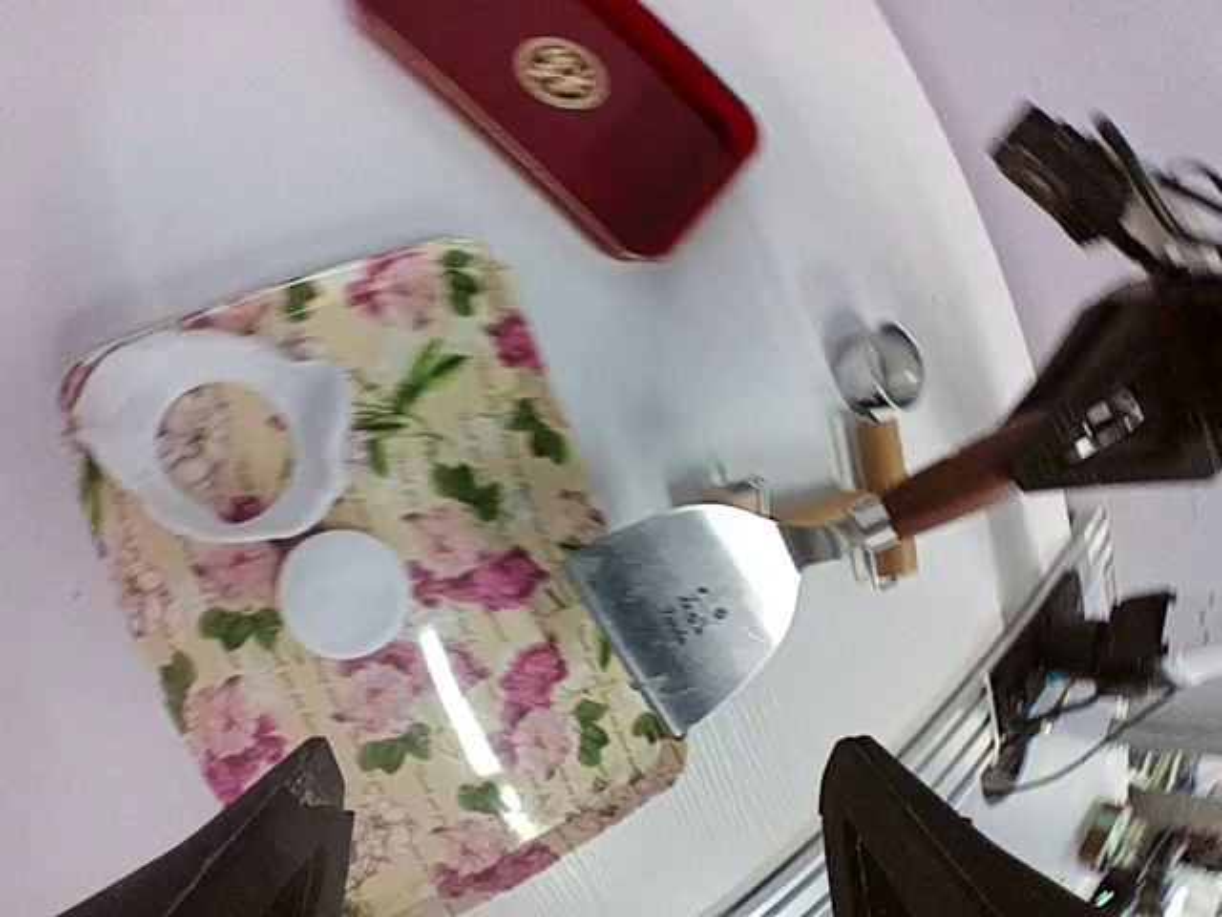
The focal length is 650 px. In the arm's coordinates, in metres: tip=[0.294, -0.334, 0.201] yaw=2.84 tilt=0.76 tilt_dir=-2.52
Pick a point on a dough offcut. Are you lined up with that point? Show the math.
Dough offcut: at (115, 411)
Where the gripper would land, going straight down: (373, 627)
Offset right in the picture ≈ -0.114 m
Offset up in the picture ≈ 0.085 m
Picture right, in the arm's axes = (cos(yaw), sin(yaw)) = (cos(2.84), sin(2.84)) = (-0.955, 0.297)
Picture up, in the arm's axes = (-sin(yaw), cos(yaw)) = (-0.297, -0.955)
Move = offset right × picture right + offset up × picture up = -0.114 × (-0.955, 0.297) + 0.085 × (-0.297, -0.955) = (0.084, -0.115) m
New position = tip + move = (0.294, -0.334) + (0.084, -0.115) = (0.378, -0.449) m
Length of the move = √(0.084² + (-0.115)²) = 0.142 m
Lined up (within 0.02 m)? 0.142 ≥ 0.02, so no
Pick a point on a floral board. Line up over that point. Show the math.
Floral board: at (478, 478)
Where the gripper would land, going straight down: (373, 627)
Offset right in the picture ≈ 0.049 m
Offset up in the picture ≈ 0.067 m
Picture right, in the arm's axes = (cos(yaw), sin(yaw)) = (cos(2.84), sin(2.84)) = (-0.955, 0.297)
Picture up, in the arm's axes = (-sin(yaw), cos(yaw)) = (-0.297, -0.955)
Move = offset right × picture right + offset up × picture up = 0.049 × (-0.955, 0.297) + 0.067 × (-0.297, -0.955) = (-0.067, -0.049) m
New position = tip + move = (0.294, -0.334) + (-0.067, -0.049) = (0.227, -0.383) m
Length of the move = √((-0.067)² + (-0.049)²) = 0.083 m
Lined up before the move (within 0.02 m)? 0.083 ≥ 0.02, so no
